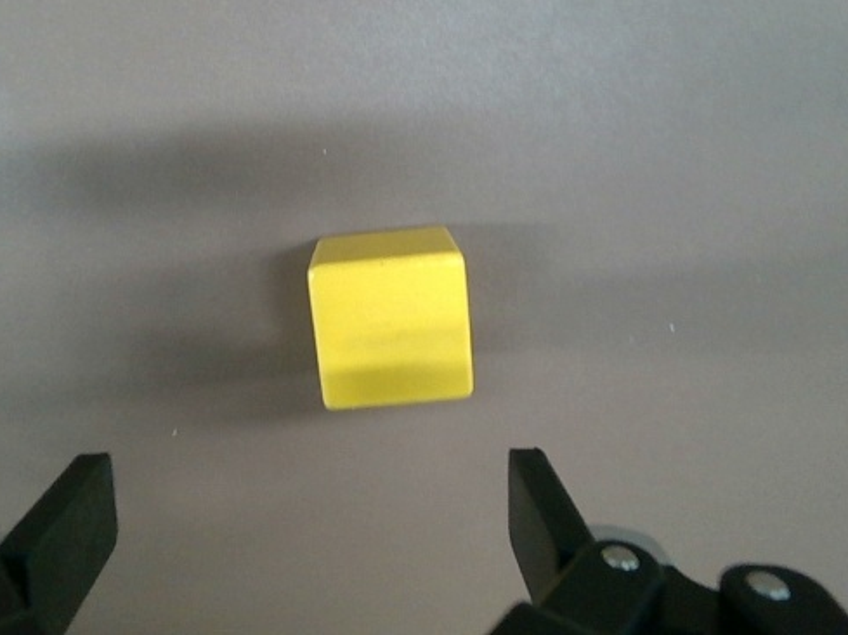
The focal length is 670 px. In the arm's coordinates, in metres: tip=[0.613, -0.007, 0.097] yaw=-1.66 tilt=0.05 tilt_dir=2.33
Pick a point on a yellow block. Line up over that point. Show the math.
Yellow block: at (389, 292)
Going straight down, the gripper lands at: (326, 383)
Error right in the picture ≈ 0.020 m
Error up in the picture ≈ 0.030 m
Picture right, in the arm's axes = (cos(yaw), sin(yaw)) = (cos(-1.66), sin(-1.66)) = (-0.089, -0.996)
Picture up, in the arm's axes = (-sin(yaw), cos(yaw)) = (0.996, -0.089)
Move = error right * picture right + error up * picture up = 0.020 * (-0.089, -0.996) + 0.030 * (0.996, -0.089) = (0.028, -0.023) m
Target = tip + move = (0.613, -0.007) + (0.028, -0.023) = (0.641, -0.030) m
Distance to move = sqrt(0.028^2 + (-0.023)^2) = 0.036 m
Already lined up (within 0.02 m)? 0.036 >= 0.02, so no
